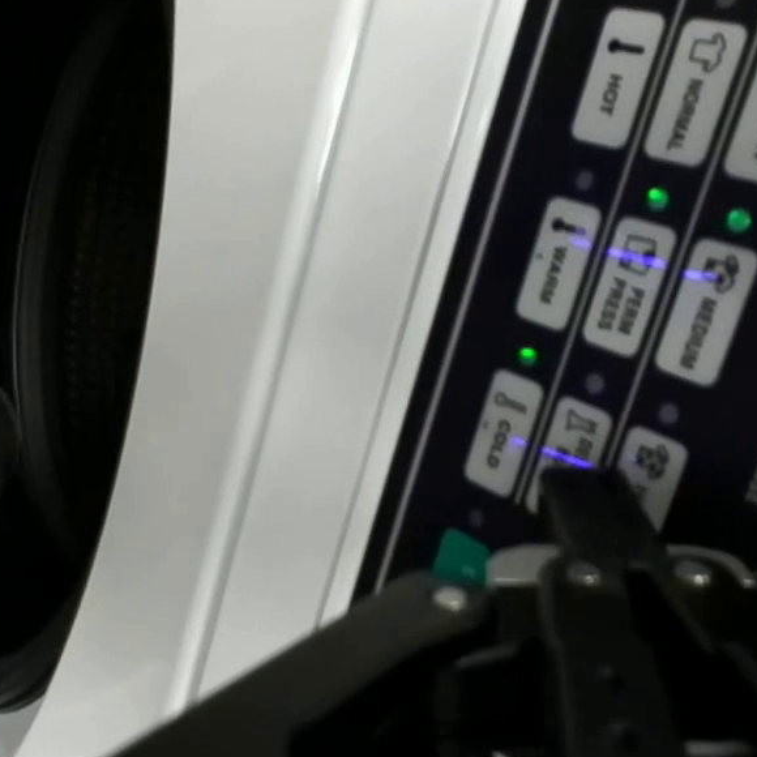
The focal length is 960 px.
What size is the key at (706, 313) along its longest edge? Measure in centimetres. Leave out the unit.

2.4

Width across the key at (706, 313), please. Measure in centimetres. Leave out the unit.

1.1

